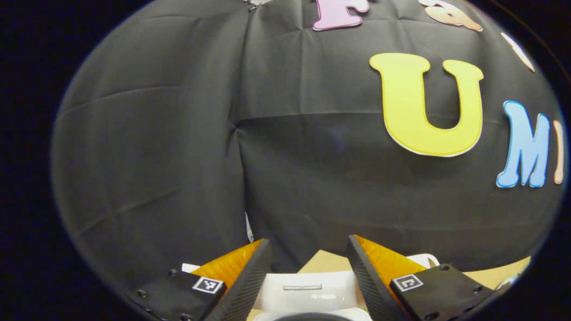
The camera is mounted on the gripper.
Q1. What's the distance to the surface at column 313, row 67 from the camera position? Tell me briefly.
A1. I'd estimate 50.3 cm.

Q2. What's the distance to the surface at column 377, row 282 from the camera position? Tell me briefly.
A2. I'd estimate 6.2 cm.

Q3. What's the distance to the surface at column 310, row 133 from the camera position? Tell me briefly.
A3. I'd estimate 55.5 cm.

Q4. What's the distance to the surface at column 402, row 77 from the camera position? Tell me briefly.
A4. I'd estimate 35.6 cm.

